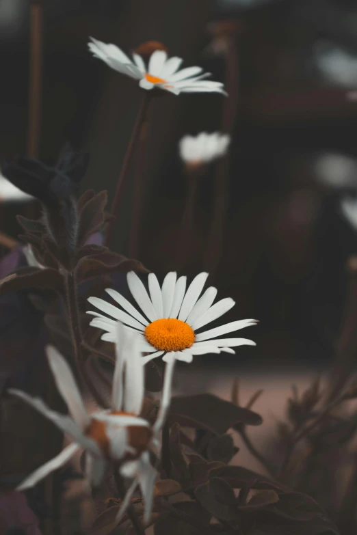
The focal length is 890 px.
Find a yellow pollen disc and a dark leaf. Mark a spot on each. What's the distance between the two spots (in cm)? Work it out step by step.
Yellow pollen disc: at (133, 431), depth ≈ 19.6 cm
Dark leaf: at (210, 413), depth ≈ 25.6 cm
Difference across the image ≈ 2.0 cm
Depth difference = 25.6 - 19.6 = 6.0 cm
Total distance = √(difference across the image² + depth difference²) = √(2.0² + 6.0²) = 6.3 cm
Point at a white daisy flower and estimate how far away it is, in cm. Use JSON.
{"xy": [107, 424], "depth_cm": 19.4}
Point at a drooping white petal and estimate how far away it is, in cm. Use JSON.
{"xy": [59, 421], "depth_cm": 17.9}
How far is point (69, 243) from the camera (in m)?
0.220
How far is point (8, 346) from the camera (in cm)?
30.0
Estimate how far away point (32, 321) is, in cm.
30.5
